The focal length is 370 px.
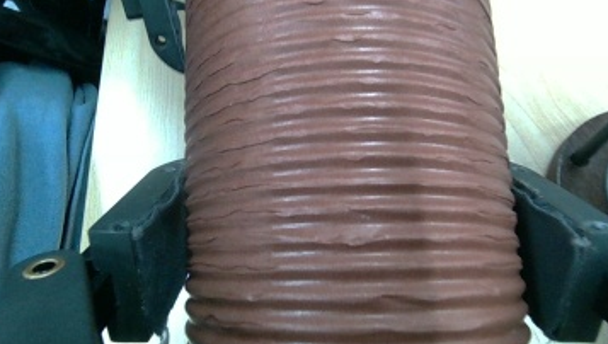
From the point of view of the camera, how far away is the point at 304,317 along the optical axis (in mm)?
54

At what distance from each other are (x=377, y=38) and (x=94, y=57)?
0.29 m

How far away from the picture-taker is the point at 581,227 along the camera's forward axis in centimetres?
6.3

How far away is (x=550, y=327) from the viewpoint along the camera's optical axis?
0.228 feet

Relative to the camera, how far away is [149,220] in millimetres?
67

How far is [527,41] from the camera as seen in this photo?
0.23m

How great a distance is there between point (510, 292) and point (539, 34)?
228mm

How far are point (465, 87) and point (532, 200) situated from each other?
28 millimetres

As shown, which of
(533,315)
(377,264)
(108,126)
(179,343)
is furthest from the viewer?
(108,126)

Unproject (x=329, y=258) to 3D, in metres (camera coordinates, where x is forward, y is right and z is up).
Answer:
(0.055, 0.004, -0.013)

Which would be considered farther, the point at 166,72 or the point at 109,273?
the point at 166,72

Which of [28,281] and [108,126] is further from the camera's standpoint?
[108,126]

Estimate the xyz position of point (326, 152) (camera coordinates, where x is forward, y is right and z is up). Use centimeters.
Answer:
(5.7, 0.3, 0.3)

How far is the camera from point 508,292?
0.06 meters

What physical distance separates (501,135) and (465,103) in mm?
13

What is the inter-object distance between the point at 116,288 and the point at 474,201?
64 mm

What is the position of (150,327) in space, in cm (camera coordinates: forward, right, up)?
(7.0, -2.9, -2.9)

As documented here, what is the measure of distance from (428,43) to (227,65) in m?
0.04

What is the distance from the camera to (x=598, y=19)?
0.23m

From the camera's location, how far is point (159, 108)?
0.764 feet

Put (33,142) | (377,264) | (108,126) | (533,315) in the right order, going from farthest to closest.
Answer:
1. (108,126)
2. (33,142)
3. (533,315)
4. (377,264)

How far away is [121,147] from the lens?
0.728ft
